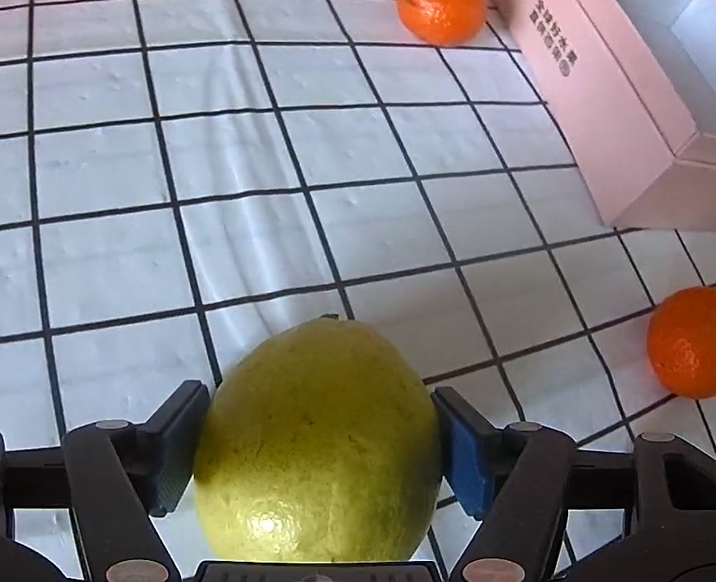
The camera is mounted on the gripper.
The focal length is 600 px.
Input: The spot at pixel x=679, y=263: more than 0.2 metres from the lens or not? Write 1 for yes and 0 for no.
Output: 1
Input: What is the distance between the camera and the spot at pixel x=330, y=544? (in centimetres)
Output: I'd estimate 10.8 centimetres.
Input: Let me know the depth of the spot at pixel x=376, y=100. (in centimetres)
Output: Roughly 25.2 centimetres from the viewpoint.
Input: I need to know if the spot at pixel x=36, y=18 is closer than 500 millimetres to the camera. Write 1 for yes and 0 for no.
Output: 1
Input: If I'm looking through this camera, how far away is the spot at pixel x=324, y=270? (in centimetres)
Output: 20.4 centimetres from the camera.
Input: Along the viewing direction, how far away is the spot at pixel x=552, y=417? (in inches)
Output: 8.2 inches or so.
